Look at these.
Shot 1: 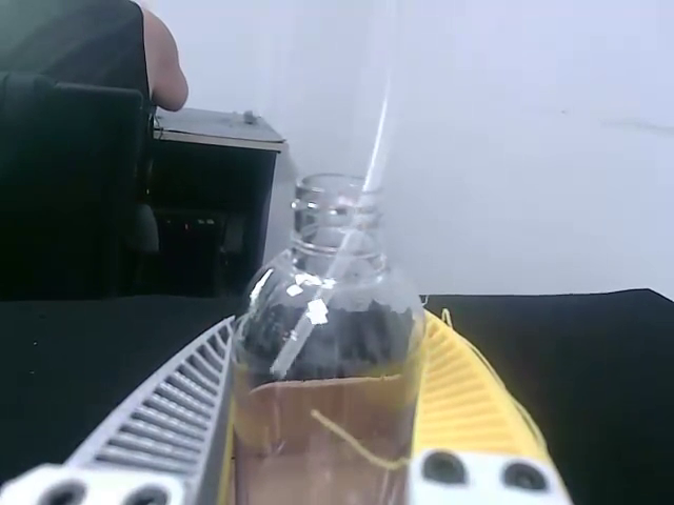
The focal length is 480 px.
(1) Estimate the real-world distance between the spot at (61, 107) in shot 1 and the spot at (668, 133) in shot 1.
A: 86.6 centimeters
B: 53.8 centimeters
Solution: A
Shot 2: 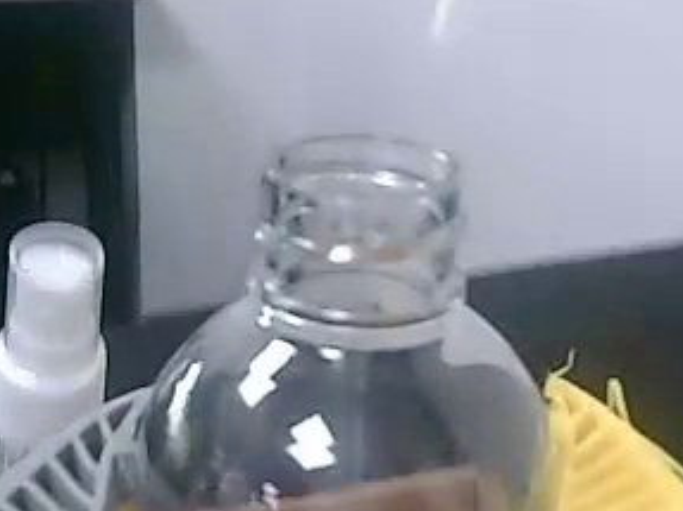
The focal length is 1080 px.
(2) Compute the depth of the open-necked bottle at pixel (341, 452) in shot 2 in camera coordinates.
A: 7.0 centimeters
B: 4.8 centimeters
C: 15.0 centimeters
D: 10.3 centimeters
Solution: D
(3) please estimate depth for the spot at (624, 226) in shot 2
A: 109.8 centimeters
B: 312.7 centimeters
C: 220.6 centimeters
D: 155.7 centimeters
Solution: A
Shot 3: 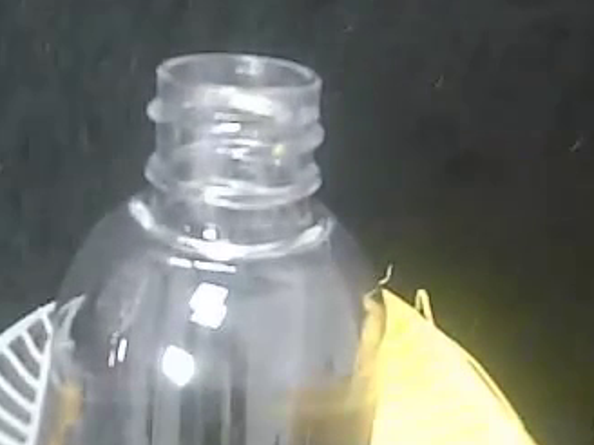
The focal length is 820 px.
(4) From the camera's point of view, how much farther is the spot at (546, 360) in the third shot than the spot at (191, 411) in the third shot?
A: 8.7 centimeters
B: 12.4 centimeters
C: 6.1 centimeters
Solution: A
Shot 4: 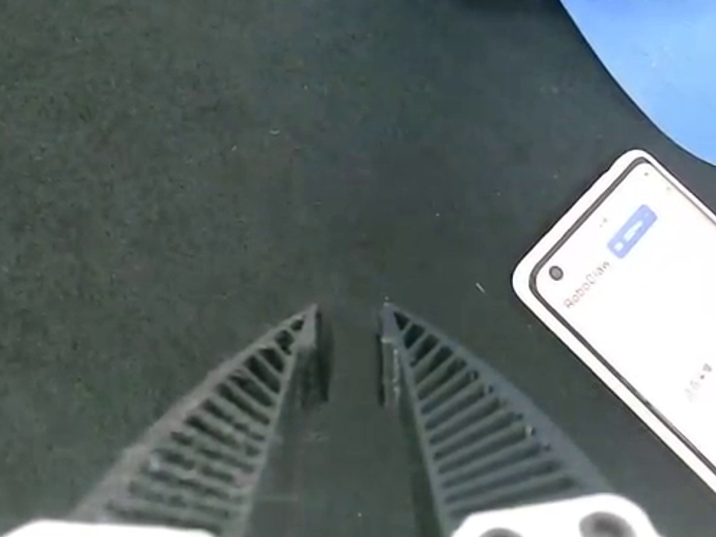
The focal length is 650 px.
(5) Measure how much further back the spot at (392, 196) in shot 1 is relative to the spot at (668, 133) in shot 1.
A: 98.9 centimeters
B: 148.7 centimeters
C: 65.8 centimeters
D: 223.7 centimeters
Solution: C
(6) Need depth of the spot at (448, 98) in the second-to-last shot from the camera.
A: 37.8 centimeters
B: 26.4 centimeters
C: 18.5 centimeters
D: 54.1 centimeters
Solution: C
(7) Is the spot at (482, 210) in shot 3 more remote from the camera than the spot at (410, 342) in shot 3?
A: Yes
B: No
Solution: A
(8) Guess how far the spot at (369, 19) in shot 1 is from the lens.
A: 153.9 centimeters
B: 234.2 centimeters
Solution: A
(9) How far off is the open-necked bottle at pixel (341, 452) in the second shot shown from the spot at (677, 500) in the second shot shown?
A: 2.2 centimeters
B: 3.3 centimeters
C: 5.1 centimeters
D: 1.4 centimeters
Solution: B
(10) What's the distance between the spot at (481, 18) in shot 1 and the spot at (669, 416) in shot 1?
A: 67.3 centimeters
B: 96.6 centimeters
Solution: B
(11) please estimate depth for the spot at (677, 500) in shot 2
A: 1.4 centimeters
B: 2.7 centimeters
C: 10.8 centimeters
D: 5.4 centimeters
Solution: C
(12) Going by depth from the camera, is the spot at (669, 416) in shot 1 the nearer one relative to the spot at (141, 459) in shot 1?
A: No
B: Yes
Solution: A
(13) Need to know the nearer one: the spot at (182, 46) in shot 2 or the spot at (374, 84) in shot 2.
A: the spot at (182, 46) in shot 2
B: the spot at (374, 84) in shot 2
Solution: B
